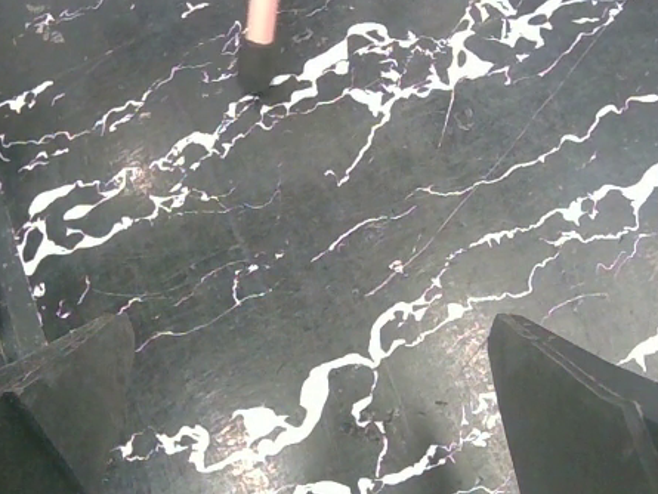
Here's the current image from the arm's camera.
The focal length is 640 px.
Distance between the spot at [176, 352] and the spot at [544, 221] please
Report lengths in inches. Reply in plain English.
The spot at [544, 221] lies at a distance from the spot at [176, 352] of about 6.9 in.
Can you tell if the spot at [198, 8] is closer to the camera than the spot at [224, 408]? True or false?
False.
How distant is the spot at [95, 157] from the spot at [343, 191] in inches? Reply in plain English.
Between the spot at [343, 191] and the spot at [95, 157], the distance is 5.1 in.
